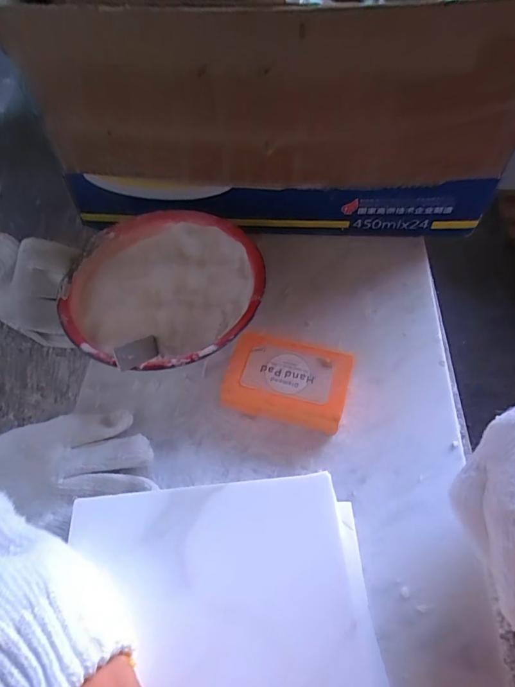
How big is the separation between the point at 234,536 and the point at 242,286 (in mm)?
200

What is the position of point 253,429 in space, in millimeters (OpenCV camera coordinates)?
(-3, 67, 332)

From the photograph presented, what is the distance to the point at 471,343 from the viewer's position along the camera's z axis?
3.992ft

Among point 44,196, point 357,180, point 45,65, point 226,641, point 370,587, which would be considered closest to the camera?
point 226,641

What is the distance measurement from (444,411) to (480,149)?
0.706ft

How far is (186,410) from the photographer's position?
344 mm

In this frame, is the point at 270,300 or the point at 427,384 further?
the point at 270,300

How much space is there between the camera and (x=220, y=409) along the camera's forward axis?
1.116 ft

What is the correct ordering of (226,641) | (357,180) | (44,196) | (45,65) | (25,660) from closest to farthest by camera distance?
(25,660)
(226,641)
(45,65)
(357,180)
(44,196)

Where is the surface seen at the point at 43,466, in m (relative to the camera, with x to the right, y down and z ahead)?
(-0.155, 0.090, 0.310)

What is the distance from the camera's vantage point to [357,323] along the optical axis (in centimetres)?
38.5

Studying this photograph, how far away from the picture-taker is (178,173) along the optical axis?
15.15 inches

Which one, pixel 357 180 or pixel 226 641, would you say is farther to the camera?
pixel 357 180

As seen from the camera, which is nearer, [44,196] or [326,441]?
[326,441]

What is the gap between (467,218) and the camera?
413mm

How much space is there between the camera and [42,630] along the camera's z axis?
0.595 feet

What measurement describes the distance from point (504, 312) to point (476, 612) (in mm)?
1141

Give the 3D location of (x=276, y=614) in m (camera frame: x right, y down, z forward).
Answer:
(0.010, 0.137, 0.215)

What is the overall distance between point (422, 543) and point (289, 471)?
0.328 feet

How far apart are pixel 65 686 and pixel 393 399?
27.2 cm

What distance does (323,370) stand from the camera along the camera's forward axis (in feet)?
1.064

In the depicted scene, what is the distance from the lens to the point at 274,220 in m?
0.429

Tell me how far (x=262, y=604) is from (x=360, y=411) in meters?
0.165
